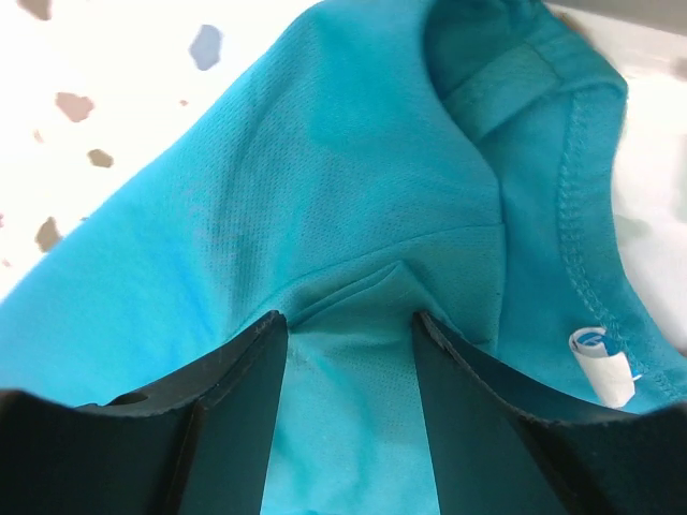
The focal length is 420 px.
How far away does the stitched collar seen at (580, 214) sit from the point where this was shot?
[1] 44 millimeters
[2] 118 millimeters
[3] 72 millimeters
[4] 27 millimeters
2
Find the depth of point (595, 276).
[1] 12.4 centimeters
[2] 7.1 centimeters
1
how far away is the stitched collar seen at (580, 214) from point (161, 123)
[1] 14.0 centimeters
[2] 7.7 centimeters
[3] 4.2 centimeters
1
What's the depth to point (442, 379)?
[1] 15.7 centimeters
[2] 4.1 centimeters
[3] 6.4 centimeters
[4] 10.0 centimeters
4
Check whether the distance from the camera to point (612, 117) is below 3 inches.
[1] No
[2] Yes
1
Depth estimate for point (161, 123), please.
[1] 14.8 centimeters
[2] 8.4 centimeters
1
